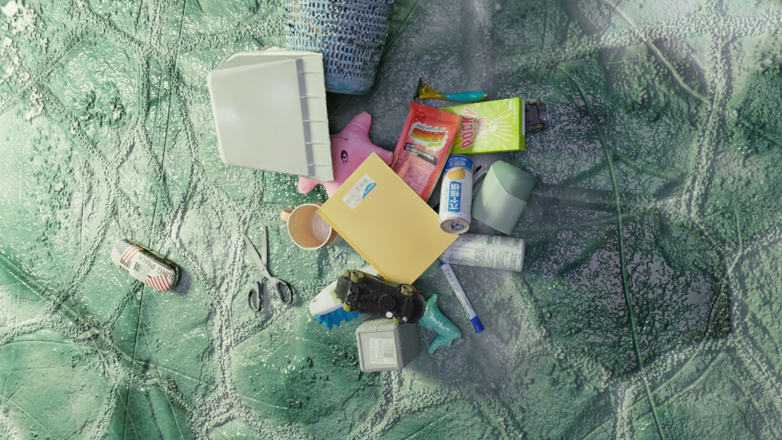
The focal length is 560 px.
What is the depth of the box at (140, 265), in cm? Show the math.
Endpoints: (112, 248), (176, 283)
Actual span ≈ 15.3 cm
Span in pixels = sqrt((176 - 112)^2 + (283 - 248)^2) = 73 px
Depth = focal length * actual span / span in pixels = 560 * 15.3 / 73 = 117.4 cm
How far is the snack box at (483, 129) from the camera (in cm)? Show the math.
Endpoints: (441, 109), (521, 98)
Actual span ≈ 13.8 cm
Span in pixels = sqrt((521 - 441)^2 + (109 - 98)^2) = 81 px
Depth = focal length * actual span / span in pixels = 560 * 13.8 / 81 = 95.4 cm
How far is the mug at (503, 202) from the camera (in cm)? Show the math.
Endpoints: (516, 167), (487, 225)
Actual span ≈ 11.2 cm
Span in pixels = sqrt((516 - 487)^2 + (225 - 167)^2) = 65 px
Depth = focal length * actual span / span in pixels = 560 * 11.2 / 65 = 96.5 cm
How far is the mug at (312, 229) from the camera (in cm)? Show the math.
Endpoints: (299, 205), (321, 248)
Actual span ≈ 8.8 cm
Span in pixels = sqrt((321 - 299)^2 + (248 - 205)^2) = 48 px
Depth = focal length * actual span / span in pixels = 560 * 8.8 / 48 = 102.7 cm
